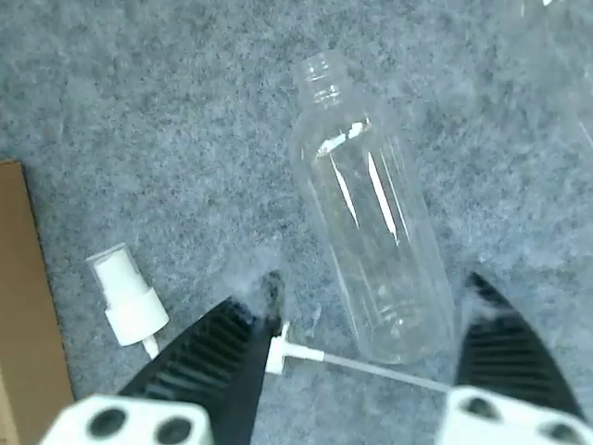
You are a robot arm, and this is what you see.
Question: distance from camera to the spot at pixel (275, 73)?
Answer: 16.3 centimeters

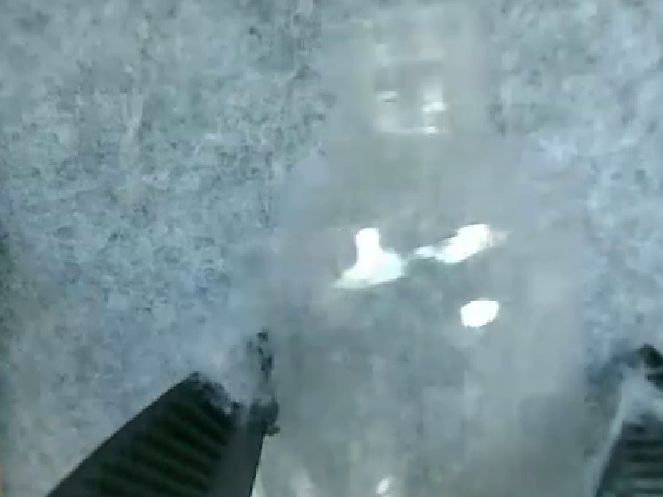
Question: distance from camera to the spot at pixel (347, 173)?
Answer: 10.6 centimeters

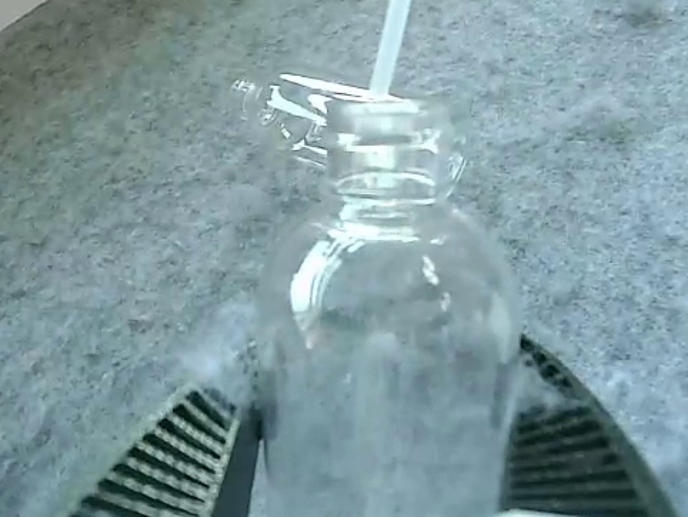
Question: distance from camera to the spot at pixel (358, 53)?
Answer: 33.9 centimeters

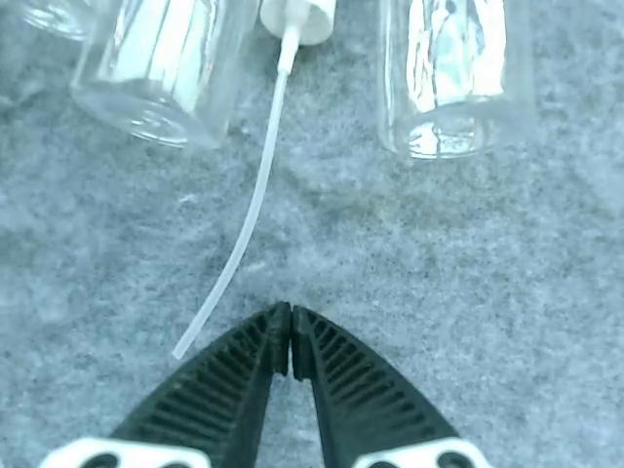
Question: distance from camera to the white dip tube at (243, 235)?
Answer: 13.8 centimeters

